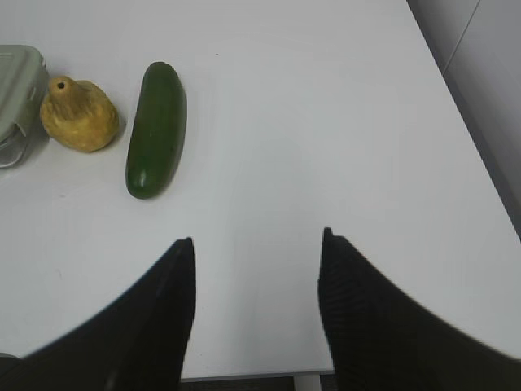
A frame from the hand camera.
is the cucumber too far away for the fingertips if they can only reach 100 millimeters? Yes or no?
yes
Based on the image, should the gripper go right or left to steer clear of the lunch box at [18, 90]?
right
do the fingertips undershoot the lunch box at [18, 90] when the gripper goes 140 millimeters forward? Yes or no?
yes
